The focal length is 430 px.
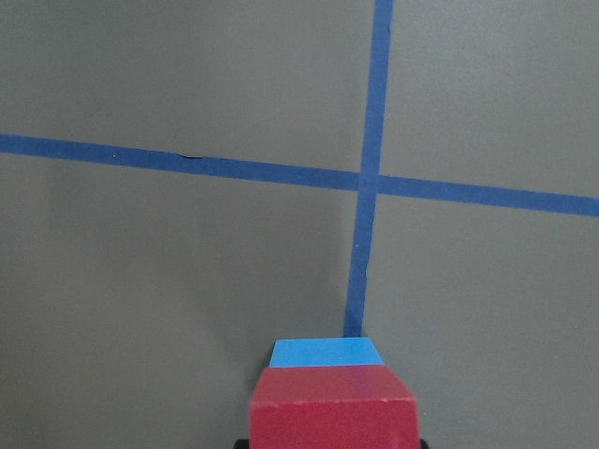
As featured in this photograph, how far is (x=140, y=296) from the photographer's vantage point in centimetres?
23.3

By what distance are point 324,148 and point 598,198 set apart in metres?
0.149

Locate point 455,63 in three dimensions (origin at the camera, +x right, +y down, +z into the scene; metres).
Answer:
(0.083, -0.087, 0.231)

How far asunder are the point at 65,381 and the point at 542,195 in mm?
275

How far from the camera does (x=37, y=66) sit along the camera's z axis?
0.233 metres

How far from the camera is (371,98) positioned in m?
0.232

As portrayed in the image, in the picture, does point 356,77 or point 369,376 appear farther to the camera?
point 356,77

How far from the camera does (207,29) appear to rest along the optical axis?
23.2 cm

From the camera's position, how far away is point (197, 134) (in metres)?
0.232

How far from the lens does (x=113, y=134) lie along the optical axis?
233mm

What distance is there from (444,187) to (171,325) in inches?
6.43

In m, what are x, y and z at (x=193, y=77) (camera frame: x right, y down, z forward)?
(-0.057, -0.080, 0.232)

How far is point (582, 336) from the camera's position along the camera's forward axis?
23.2 centimetres

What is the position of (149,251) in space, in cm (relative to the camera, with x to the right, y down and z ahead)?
(-8.1, 1.3, 23.3)

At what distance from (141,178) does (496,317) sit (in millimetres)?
204

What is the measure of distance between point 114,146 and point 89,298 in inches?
3.27

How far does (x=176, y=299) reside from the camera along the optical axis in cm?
23.3

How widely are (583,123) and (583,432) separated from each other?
0.166 meters

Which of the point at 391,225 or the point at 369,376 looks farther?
the point at 391,225

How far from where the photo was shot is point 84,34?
0.233 m
